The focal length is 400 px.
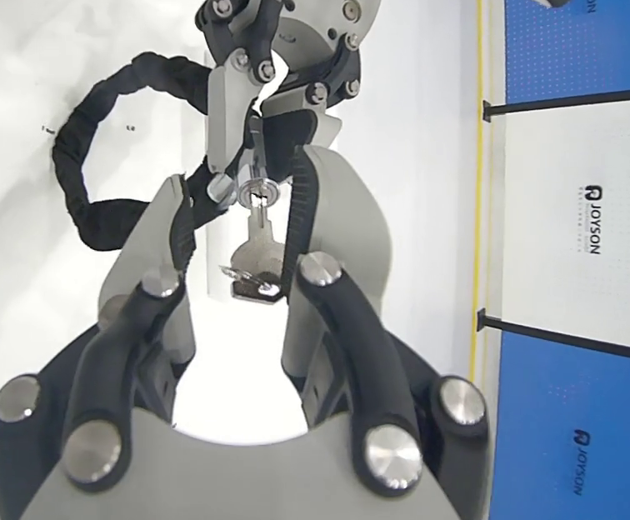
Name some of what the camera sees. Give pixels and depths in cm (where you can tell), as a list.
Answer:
- keyhole (258, 190): 18.2 cm
- silver key (255, 256)

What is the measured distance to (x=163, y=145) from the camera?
40.7cm

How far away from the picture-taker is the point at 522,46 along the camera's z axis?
269.8 cm

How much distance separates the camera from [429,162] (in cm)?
228.3

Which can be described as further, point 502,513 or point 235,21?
point 502,513

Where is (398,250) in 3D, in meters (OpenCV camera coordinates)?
(0.406, -0.054, 2.113)

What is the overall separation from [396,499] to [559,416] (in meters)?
3.44

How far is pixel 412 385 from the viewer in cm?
8.4

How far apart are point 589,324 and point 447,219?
1.21 m

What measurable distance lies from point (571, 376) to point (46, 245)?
10.717ft

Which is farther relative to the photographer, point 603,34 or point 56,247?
point 603,34

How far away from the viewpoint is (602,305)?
2.81 meters

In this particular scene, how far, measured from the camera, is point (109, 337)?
0.251 feet

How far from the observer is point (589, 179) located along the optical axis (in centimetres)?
272.5

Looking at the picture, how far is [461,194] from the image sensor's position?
2.67 meters

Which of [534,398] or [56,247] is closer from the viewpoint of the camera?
[56,247]

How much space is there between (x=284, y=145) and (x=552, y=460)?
11.455 ft

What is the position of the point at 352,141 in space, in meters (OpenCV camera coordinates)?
(0.151, -0.507, 1.682)
